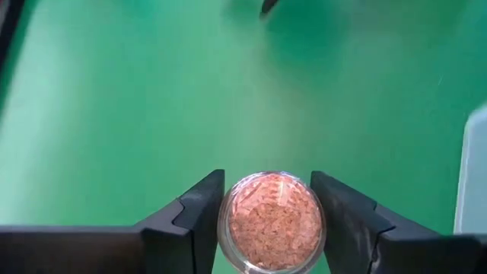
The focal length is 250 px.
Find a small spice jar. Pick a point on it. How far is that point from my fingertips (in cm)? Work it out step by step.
Where the fingertips would meet: at (268, 182), depth ≈ 11.0 cm
Small spice jar: at (271, 217), depth ≈ 7.9 cm
Forward = object depth − fingertip depth = 7.9 − 11.0 = -3.1 cm
Right of the fingertips ≈ -0.2 cm
Down from the fingertips ≈ 0.6 cm
Straight-line distance = √(forward² + right² + down²) = √((-3.1)² + (-0.2)² + 0.6²) = 3.2 cm
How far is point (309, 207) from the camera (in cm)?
8.1
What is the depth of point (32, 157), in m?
0.293
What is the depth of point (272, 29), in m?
0.258
